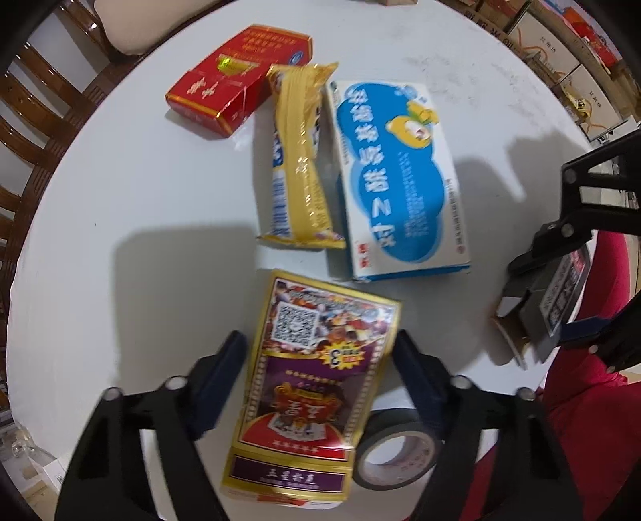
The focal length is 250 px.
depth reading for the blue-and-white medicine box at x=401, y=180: 10.2 centimeters
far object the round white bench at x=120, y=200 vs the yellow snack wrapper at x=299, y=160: the round white bench
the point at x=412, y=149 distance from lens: 10.2 centimeters
